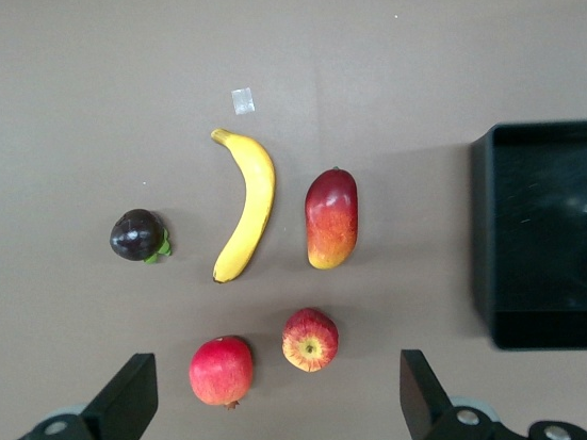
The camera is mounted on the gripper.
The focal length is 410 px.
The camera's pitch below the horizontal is 82°.
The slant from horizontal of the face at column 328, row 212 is 9°.
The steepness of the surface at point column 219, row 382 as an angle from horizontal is 13°.
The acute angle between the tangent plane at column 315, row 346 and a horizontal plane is 5°.
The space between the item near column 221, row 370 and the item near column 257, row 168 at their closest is 0.070 m.
